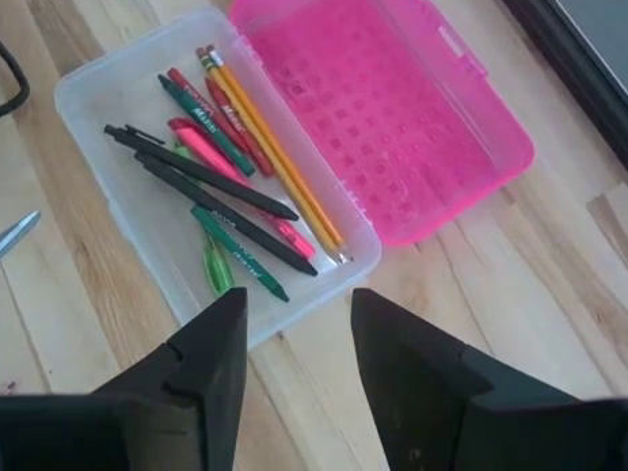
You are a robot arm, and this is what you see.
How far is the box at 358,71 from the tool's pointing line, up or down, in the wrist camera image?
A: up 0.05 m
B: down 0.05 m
A
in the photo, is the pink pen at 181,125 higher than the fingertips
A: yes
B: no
A
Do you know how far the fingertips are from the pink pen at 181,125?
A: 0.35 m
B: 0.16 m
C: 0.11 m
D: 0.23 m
D
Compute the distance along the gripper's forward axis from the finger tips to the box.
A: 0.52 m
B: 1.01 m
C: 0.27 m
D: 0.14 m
C
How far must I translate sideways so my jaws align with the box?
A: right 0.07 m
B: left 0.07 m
A
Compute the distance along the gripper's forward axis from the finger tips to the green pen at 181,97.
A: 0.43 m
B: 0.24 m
B
